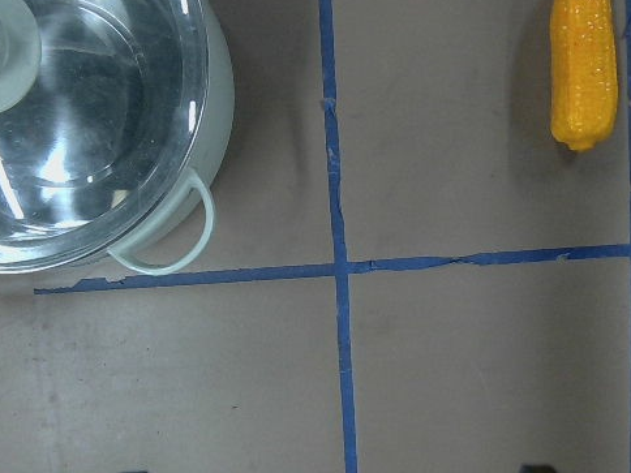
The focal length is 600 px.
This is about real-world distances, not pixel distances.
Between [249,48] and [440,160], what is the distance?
0.568ft

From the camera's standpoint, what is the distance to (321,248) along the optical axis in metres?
0.484

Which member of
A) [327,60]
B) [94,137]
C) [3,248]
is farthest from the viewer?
[327,60]

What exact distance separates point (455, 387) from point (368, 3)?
314 millimetres

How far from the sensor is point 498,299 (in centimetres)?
49.2

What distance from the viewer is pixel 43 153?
1.328ft

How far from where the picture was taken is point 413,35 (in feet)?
1.566

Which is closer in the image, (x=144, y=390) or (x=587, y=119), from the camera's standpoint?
(x=587, y=119)

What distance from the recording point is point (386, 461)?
0.496 metres

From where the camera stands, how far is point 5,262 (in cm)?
34.6

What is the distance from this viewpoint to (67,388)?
0.484 meters

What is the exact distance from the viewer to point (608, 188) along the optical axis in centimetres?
49.0

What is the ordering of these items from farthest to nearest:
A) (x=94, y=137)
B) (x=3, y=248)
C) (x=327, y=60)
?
1. (x=327, y=60)
2. (x=94, y=137)
3. (x=3, y=248)

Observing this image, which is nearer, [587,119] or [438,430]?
[587,119]

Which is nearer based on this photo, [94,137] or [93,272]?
[94,137]

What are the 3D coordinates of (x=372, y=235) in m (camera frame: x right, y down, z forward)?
(0.045, -0.001, 0.485)

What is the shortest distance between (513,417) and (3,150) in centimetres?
43.6

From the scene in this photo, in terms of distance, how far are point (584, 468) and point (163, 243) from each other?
0.395 metres

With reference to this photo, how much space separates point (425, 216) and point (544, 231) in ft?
0.314

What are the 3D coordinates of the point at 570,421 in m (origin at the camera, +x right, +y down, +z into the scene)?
(0.210, 0.153, 0.500)

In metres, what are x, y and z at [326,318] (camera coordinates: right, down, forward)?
(0.009, 0.067, 0.488)

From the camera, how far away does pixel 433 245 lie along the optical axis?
0.488m

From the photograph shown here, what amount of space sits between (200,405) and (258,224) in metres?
0.157
